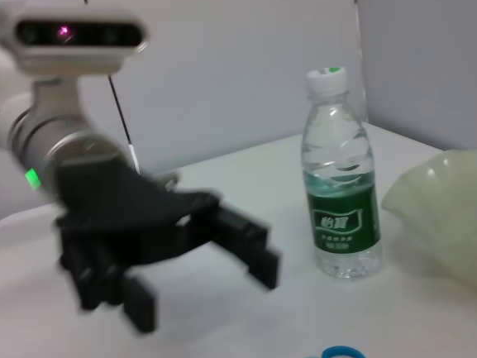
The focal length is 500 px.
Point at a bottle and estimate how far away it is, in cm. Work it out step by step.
Pixel: (336, 154)
Edge pixels: (329, 68), (348, 278)
Size in the image = √((348 − 329)² + (278 − 68)²) = 211 px
Actual size ≈ 17.9 cm
Distance from the camera = focal length × actual size ÷ size in the image = 500 × 17.9 ÷ 211 = 42.4 cm
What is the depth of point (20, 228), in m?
0.68
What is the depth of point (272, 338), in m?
0.38
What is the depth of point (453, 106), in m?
0.64
